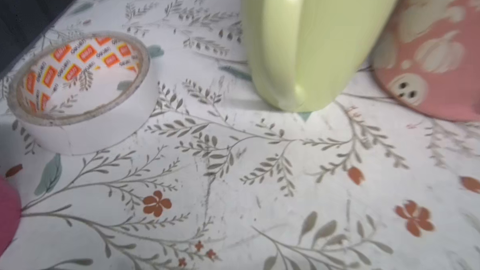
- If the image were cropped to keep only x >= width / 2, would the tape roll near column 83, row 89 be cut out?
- yes
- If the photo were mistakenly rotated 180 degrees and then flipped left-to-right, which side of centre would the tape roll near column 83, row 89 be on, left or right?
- left
